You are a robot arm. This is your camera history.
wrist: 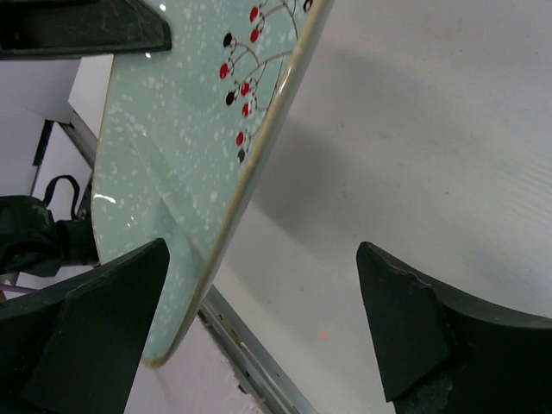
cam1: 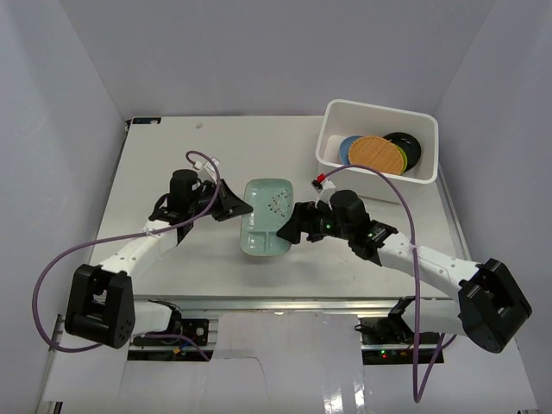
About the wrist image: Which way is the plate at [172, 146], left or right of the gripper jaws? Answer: Left.
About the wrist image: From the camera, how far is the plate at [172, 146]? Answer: Roughly 14.9 centimeters.
